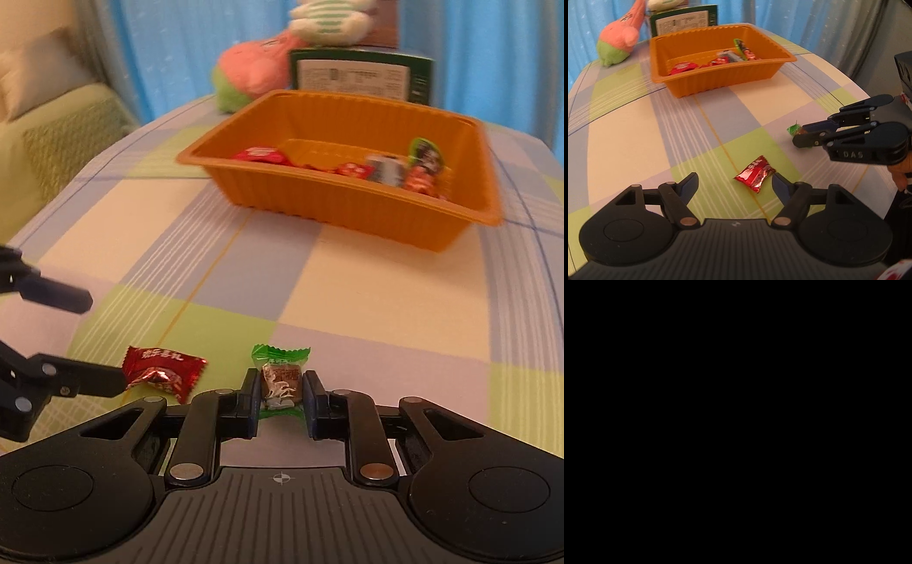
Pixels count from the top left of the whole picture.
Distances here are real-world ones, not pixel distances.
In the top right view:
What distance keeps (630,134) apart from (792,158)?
0.817ft

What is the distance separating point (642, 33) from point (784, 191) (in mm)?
722

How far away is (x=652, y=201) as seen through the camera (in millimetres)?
84

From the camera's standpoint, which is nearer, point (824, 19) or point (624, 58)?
point (624, 58)

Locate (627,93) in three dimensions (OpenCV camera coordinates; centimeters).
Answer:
(-23.0, -9.1, 27.7)

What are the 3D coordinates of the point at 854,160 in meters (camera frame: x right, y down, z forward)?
(0.110, 0.022, 0.119)

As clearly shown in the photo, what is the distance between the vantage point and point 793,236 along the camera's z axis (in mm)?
50

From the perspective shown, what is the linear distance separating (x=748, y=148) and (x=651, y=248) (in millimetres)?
189

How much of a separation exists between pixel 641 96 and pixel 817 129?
1.030 feet

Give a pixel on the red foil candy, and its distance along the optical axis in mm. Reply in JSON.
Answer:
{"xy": [754, 174], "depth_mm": 183}

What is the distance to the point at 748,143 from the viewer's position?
22.7 centimetres

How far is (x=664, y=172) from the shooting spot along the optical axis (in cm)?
18.9

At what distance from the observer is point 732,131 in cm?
23.7

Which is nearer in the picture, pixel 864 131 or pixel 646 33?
pixel 864 131

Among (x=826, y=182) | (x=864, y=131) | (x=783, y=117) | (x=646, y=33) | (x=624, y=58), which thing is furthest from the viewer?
(x=646, y=33)

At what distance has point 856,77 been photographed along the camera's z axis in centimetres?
103.6

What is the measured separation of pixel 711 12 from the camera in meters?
0.36

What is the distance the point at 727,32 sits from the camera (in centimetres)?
36.4
